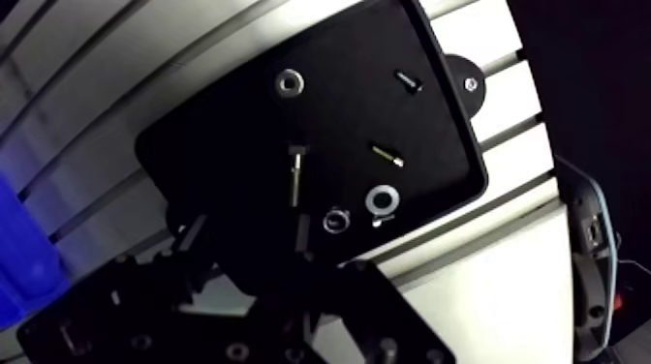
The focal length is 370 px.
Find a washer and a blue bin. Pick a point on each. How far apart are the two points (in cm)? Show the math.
Washer: pixel (381, 190), depth ≈ 24.9 cm
Blue bin: pixel (35, 282), depth ≈ 24.2 cm
Difference in the image plane ≈ 29.7 cm
Depth difference = 24.9 - 24.2 = 0.7 cm
Straight-line distance = √(difference in the image plane² + depth difference²) = √(29.7² + 0.7²) = 29.7 cm
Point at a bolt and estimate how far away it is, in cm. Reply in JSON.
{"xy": [471, 83], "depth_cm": 21.4}
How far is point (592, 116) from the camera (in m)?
1.174
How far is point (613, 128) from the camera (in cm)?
119.2
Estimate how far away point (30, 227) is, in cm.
25.8
